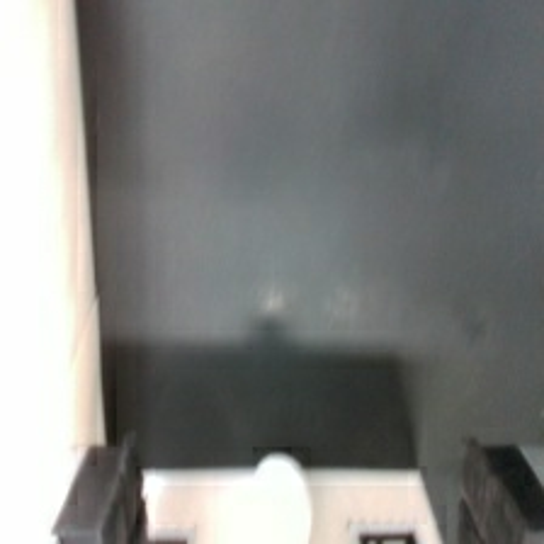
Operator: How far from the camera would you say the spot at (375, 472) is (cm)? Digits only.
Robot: 14.2
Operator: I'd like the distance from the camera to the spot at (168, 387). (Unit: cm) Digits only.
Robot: 12.4
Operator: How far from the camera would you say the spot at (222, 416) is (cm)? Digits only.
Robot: 12.9
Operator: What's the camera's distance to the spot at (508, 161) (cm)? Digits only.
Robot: 10.9
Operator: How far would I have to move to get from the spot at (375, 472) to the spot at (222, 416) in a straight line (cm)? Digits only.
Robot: 5.8
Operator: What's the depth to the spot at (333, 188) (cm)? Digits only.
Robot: 10.8
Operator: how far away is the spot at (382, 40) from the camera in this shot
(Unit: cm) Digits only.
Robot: 9.6
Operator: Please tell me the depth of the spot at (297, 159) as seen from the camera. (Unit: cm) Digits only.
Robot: 10.4
